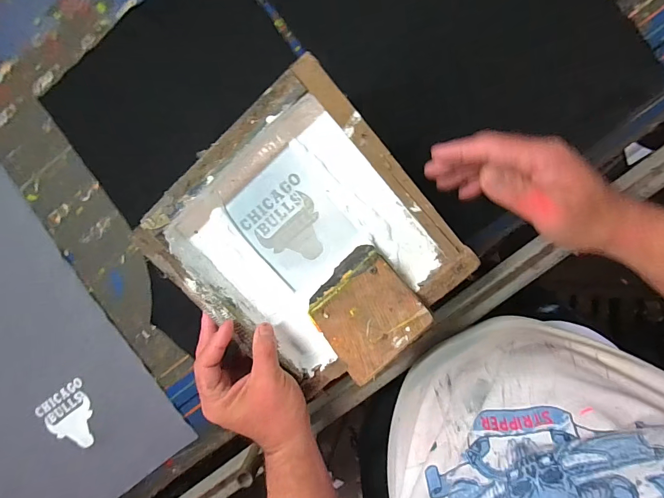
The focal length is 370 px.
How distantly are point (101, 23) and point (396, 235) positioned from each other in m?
0.476

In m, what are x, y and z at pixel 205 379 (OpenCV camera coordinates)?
(-0.123, 0.127, 0.361)

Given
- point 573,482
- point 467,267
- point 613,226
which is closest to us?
point 573,482

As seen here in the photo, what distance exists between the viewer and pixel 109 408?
20.21 inches

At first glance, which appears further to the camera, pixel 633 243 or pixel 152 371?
pixel 152 371

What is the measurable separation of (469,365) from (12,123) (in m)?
0.656

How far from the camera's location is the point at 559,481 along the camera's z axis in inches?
9.81

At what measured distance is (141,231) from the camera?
1.198 feet

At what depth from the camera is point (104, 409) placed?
1.681 ft

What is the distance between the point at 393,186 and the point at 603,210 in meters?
0.166

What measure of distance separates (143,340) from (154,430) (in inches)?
4.92

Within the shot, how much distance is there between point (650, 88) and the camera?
43.3 centimetres

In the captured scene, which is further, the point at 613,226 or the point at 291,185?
the point at 291,185

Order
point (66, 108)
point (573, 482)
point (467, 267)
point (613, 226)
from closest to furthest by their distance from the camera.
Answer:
point (573, 482), point (613, 226), point (467, 267), point (66, 108)

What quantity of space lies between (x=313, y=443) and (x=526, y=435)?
8.31 inches

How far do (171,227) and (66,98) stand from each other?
0.276 meters

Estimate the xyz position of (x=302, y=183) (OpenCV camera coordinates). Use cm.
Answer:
(-3.0, -6.8, 39.0)

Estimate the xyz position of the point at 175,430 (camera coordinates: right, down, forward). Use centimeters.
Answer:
(-21.0, 24.4, 50.1)

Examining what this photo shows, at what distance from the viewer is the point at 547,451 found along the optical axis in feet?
0.881

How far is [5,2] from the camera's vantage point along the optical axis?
498 mm

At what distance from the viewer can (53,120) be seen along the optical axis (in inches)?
19.73

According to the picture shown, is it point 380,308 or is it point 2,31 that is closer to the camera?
point 380,308

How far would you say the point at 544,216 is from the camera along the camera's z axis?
28.5 cm
